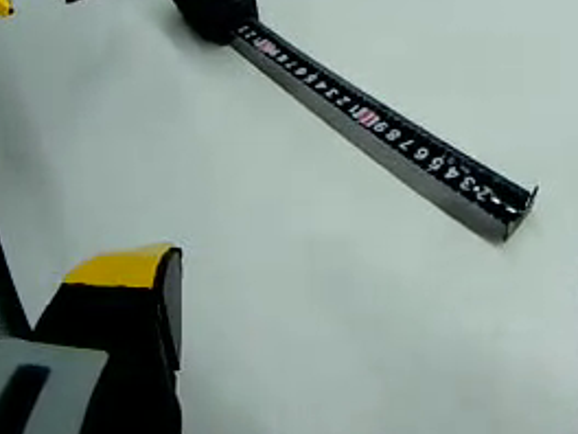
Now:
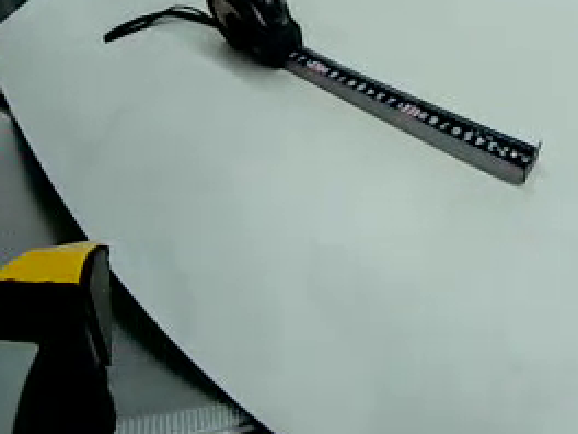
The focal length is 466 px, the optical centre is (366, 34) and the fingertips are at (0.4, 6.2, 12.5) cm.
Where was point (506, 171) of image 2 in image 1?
[484, 224]
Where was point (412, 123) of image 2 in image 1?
[366, 137]
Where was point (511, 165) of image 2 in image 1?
[491, 217]
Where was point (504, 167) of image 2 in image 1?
[482, 219]
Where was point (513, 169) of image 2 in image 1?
[493, 223]
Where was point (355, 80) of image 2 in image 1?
[306, 67]
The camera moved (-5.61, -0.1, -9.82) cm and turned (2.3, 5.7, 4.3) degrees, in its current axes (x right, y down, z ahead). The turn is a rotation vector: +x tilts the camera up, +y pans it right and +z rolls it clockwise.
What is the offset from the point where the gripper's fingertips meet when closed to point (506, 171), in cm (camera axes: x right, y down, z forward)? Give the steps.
Match in image 1: (484, 224)
Lens distortion: large, but it mostly cancels out here
With the camera's turn undone = (484, 224) rotated by (-2.3, -5.7, -4.3) degrees = (452, 234)
Shift in y = 234 - 171 = 63 px
Pixels from centre = 234 - 34 = 200 px
Depth = (focal length · move down - pixels from centre · move ahead) / shift = (466 · (-0.1) - 200 · (-9.82)) / 63 = (-46.6 - (-1964)) / 63 = 1917.4 / 63 = 30.4 cm
Right of the camera ≈ 9.7 cm
Down from the camera ≈ 9.4 cm
From the fingertips = (right, down, depth) - fingertips = (9.7, 9.4, 30.4) - (0.4, 6.2, 12.5) = (9.3, 3.2, 17.9) cm
Between the fingers? no
